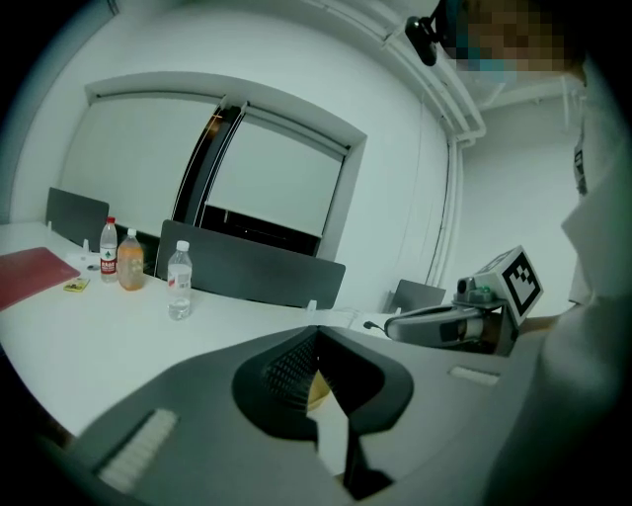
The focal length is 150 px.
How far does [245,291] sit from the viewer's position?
566 millimetres

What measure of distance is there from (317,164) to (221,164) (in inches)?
22.18

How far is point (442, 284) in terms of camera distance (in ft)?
3.827

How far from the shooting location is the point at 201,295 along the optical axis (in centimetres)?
48.4

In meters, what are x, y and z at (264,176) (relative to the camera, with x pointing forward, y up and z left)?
(0.761, 0.426, 0.288)

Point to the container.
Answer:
[317,392]

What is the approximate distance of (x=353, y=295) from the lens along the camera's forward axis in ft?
2.815

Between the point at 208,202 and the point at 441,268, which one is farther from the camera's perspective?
the point at 441,268

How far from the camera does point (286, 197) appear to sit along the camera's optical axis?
2.712ft

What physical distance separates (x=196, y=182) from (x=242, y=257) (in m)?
0.541

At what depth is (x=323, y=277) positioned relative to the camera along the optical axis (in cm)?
66.3

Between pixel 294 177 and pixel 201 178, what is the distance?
20.57 inches

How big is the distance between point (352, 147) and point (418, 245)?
893 millimetres

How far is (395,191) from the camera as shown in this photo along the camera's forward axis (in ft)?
2.872

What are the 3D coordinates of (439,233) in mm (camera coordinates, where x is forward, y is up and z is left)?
(1187, 177, -1200)

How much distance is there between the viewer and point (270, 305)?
609 millimetres

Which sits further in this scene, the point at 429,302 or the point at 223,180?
the point at 429,302

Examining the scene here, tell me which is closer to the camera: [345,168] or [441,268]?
[345,168]
